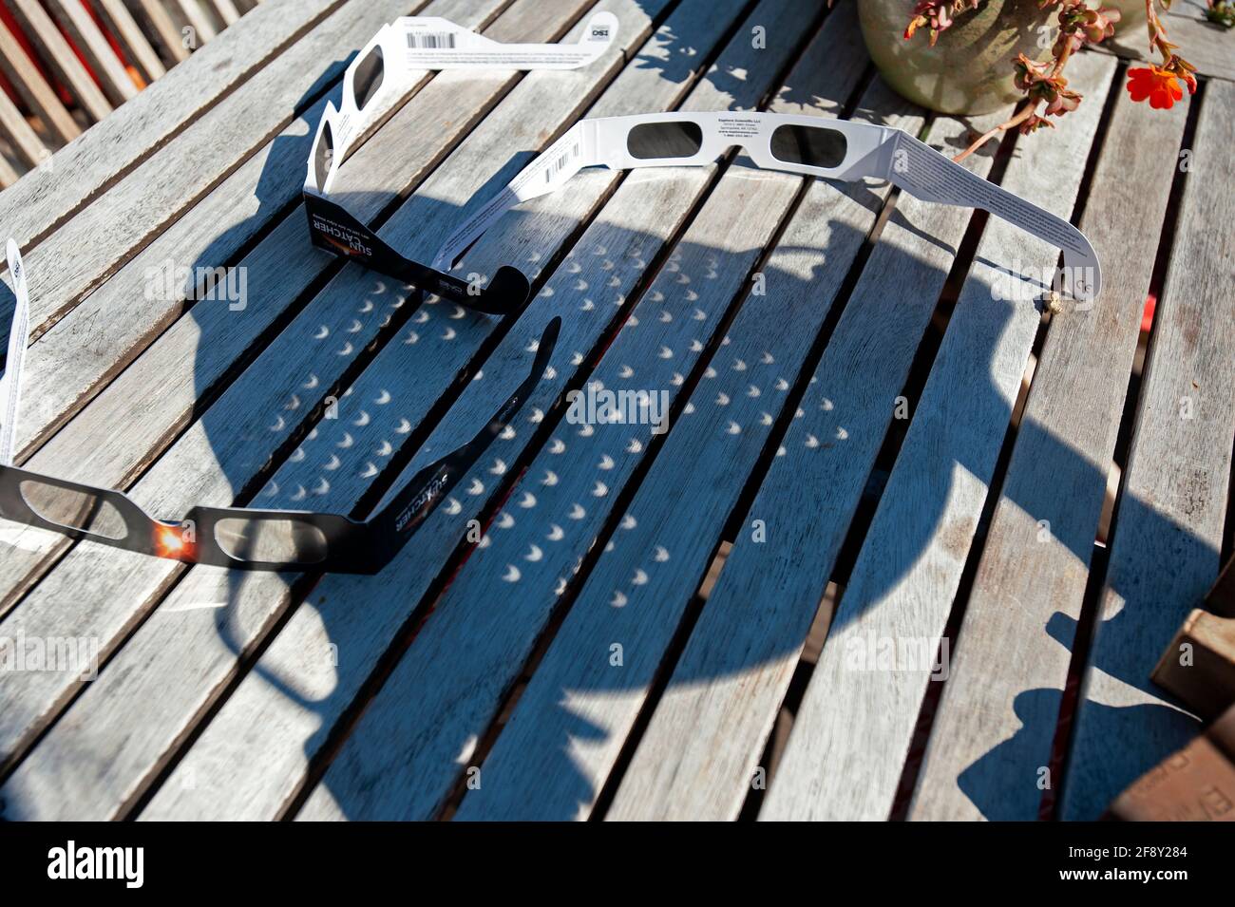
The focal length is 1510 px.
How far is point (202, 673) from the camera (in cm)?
48.9
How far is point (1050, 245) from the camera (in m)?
0.614
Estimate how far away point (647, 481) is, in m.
0.537
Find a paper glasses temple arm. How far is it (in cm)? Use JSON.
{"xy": [452, 462], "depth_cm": 52.0}
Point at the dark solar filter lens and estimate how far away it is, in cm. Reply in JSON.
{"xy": [271, 540], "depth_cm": 49.9}
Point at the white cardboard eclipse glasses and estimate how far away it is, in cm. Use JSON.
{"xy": [789, 156], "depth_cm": 64.1}
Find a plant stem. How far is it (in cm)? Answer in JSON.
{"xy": [998, 130], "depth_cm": 63.8}
